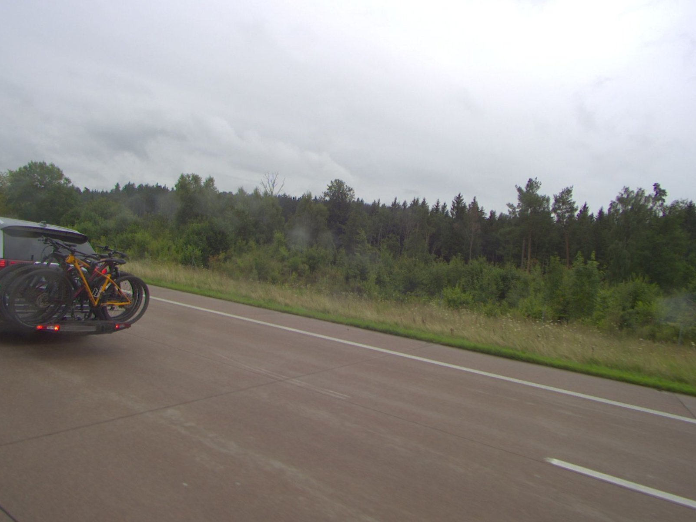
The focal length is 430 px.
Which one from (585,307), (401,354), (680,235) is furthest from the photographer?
(680,235)

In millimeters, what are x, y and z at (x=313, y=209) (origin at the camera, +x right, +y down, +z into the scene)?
(-5473, -7704, 67230)

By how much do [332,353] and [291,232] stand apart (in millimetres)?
60575

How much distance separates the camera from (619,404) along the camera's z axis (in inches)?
282

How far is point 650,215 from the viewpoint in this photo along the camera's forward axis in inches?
2540

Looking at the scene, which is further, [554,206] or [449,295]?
[554,206]

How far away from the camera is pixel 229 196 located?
70496 millimetres

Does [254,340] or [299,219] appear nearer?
[254,340]

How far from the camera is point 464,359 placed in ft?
31.8

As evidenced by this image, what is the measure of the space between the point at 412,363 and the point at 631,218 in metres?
68.8

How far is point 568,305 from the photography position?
91.6 ft

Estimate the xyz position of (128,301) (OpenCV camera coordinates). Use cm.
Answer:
(-234, 42, 449)

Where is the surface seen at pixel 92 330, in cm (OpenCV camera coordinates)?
(-271, 72, 444)

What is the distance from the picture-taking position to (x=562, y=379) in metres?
8.78

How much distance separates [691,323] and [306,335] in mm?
24000

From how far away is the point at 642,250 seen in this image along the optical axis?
64506 mm

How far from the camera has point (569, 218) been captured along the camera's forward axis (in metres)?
71.6

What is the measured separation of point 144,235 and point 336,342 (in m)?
45.3

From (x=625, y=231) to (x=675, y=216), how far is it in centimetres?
613

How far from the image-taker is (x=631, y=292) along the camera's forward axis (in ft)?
92.0

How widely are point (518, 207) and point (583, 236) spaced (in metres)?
13.2

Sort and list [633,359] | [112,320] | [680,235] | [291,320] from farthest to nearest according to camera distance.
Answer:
1. [680,235]
2. [633,359]
3. [291,320]
4. [112,320]

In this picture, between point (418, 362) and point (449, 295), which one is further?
point (449, 295)
